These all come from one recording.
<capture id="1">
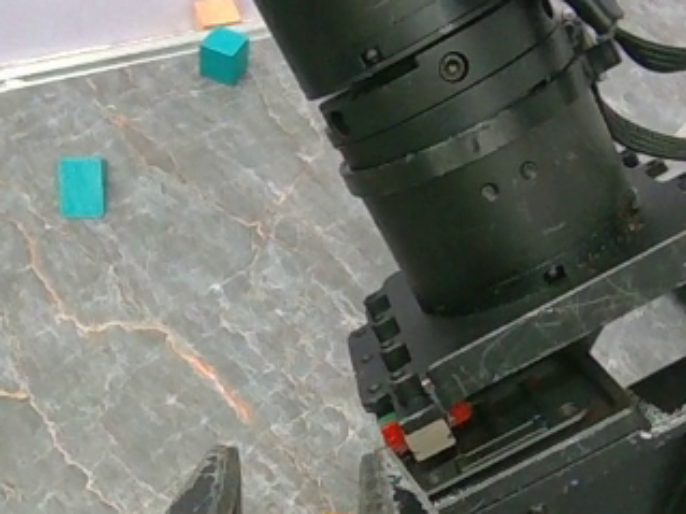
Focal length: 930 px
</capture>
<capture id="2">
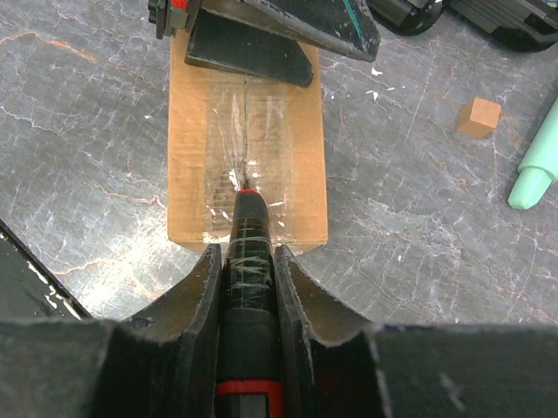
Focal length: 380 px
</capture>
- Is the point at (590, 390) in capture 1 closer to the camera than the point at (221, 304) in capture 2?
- no
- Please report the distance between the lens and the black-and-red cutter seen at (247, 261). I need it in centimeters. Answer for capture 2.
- 12.9 centimeters
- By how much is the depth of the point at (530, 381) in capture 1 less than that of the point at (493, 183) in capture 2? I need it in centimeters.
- 16.6 centimeters
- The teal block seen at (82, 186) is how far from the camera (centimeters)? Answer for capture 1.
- 55.2 centimeters
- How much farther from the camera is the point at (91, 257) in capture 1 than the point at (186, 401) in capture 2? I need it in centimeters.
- 47.1 centimeters
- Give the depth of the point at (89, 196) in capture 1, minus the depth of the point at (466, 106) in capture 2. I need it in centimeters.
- 18.6 centimeters
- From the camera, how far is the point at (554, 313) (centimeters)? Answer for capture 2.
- 35.1 centimeters
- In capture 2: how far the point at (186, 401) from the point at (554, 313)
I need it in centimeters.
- 39.3 centimeters
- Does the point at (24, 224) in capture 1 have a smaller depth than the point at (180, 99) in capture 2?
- no
